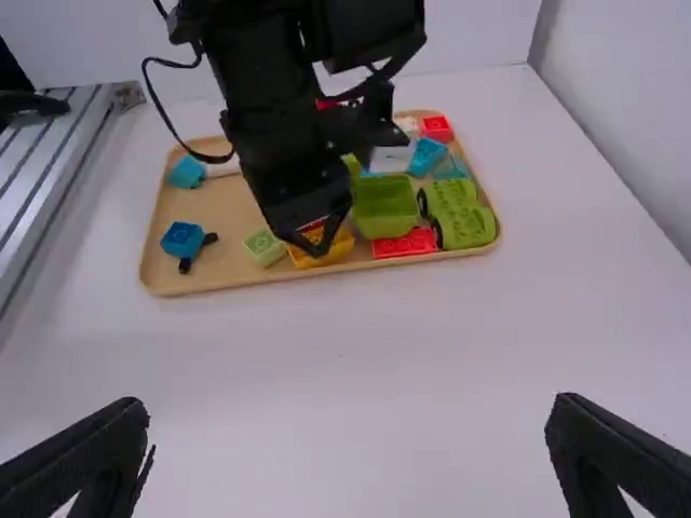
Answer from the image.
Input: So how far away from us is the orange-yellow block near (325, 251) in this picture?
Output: 37.0 cm
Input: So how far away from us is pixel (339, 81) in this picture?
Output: 68.6 cm
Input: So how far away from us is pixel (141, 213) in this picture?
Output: 51.0 cm
